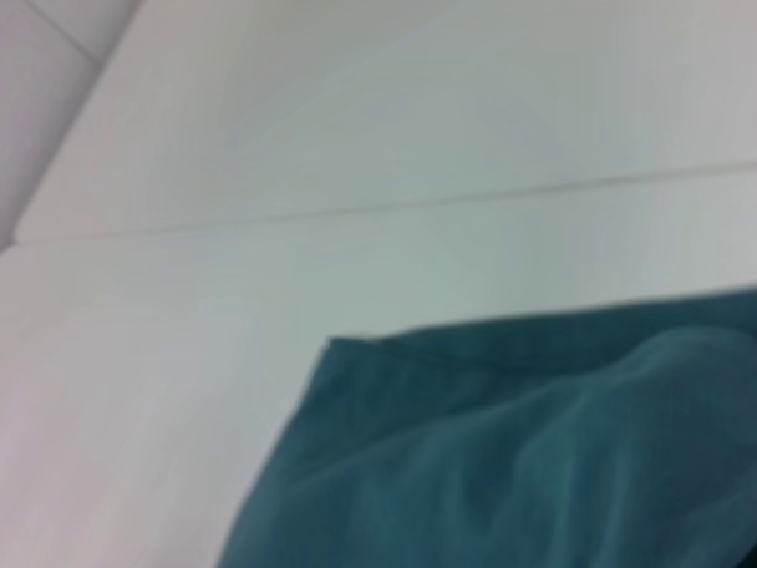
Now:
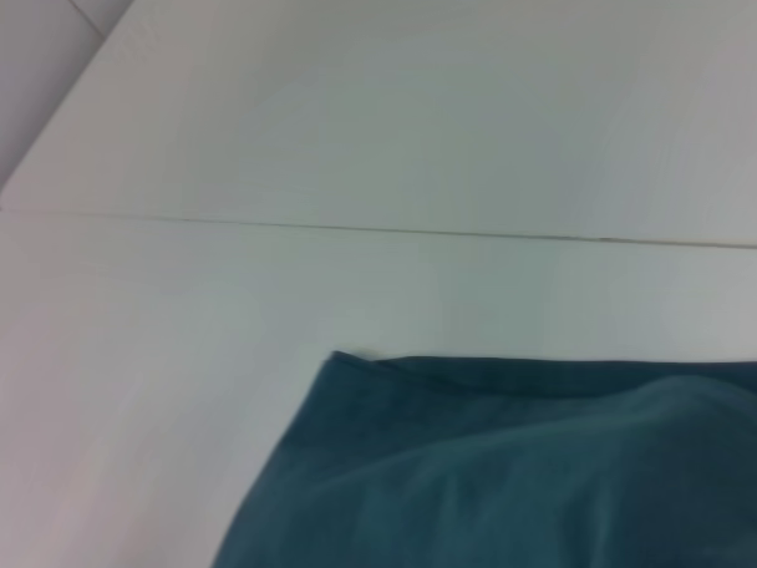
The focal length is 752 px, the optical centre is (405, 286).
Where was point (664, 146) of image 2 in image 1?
[655, 84]
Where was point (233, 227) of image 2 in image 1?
[228, 228]
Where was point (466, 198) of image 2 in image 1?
[456, 167]
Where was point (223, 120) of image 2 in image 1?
[215, 127]
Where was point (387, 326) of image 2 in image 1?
[384, 305]
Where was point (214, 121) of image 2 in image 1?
[207, 129]
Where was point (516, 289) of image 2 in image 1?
[511, 250]
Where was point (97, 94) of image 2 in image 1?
[97, 120]
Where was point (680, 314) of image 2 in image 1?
[685, 252]
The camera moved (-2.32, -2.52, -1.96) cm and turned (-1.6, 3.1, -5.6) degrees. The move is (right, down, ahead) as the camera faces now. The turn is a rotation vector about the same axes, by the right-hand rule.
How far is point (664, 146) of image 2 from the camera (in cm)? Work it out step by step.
Match in image 1: (655, 84)
Lens distortion: small
Corrected for the turn = (655, 84) rotated by (1.6, -3.1, 5.6) degrees = (632, 88)
Shift in y = 88 - 146 = -58 px
Pixels from centre = 88 - 286 = -198 px
Depth = (focal length × move down - pixels from centre × move ahead) / shift = (752 × (-2.52) - (-198) × (-1.96)) / (-58) = (-1895.04 - 388.08) / (-58) = -2283.12 / (-58) = 39.4 cm
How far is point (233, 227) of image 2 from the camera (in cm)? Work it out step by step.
Match in image 1: (228, 228)
Lens distortion: small
Corrected for the turn = (228, 228) rotated by (1.6, -3.1, 5.6) degrees = (192, 187)
Shift in x = 192 - 233 = -41 px
Pixels from centre = 192 - 405 = -213 px
Depth = (focal length × move right - pixels from centre × move ahead) / shift = (752 × (-2.32) - (-213) × (-1.96)) / (-41) = (-1744.64 - 417.48) / (-41) = -2162.12 / (-41) = 52.7 cm
